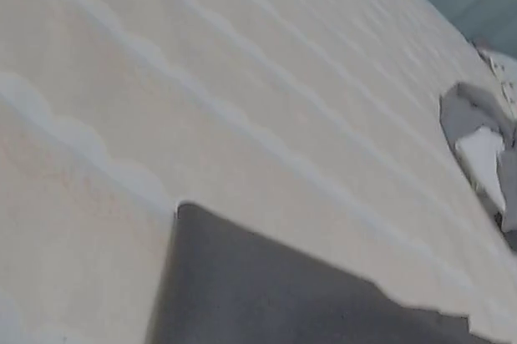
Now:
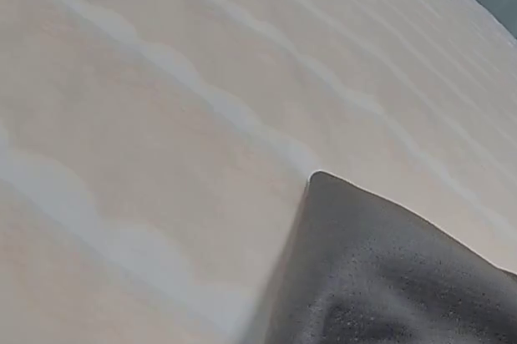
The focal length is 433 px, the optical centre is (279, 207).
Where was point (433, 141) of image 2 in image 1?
[158, 21]
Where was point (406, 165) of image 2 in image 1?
[87, 35]
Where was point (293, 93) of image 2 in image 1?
out of view
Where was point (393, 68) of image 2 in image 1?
out of view
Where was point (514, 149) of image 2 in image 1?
[314, 53]
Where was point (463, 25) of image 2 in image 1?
out of view
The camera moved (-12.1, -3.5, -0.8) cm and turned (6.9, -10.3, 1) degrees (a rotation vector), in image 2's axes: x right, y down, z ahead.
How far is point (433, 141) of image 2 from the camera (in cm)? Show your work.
Same point in image 1: (158, 21)
Lens distortion: too large to triangulate
Estimated depth ≈ 25.5 cm
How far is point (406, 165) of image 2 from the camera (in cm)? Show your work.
Same point in image 1: (87, 35)
Lens distortion: too large to triangulate
Estimated depth ≈ 21.5 cm
